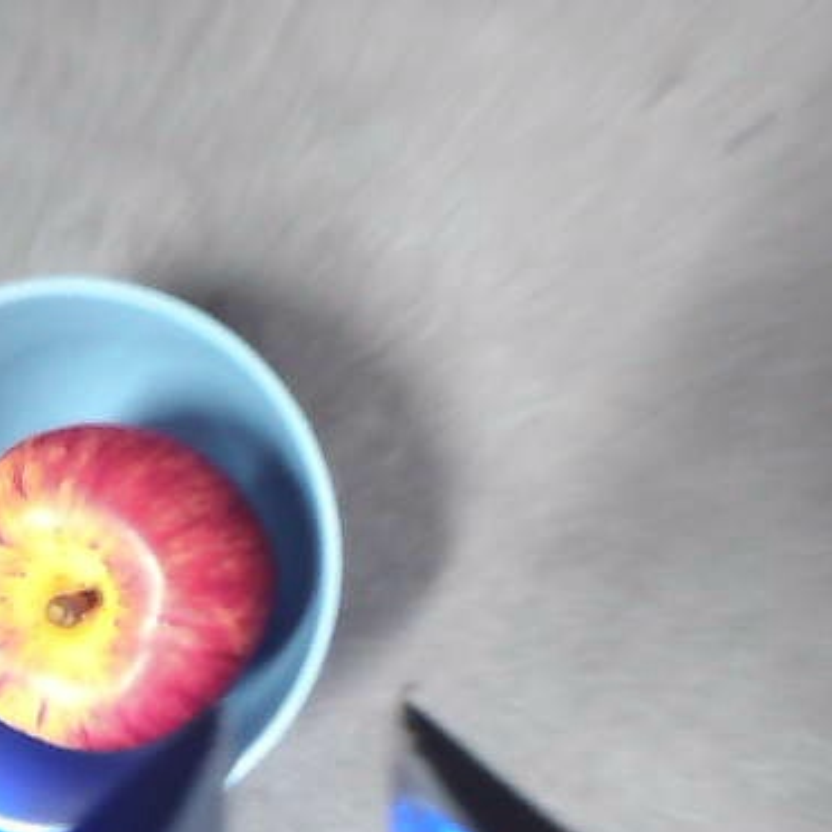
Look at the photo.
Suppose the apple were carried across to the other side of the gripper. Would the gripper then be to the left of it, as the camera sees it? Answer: Yes
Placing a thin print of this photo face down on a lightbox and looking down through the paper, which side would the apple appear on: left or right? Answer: Right
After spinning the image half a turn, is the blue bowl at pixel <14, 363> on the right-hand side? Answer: Yes
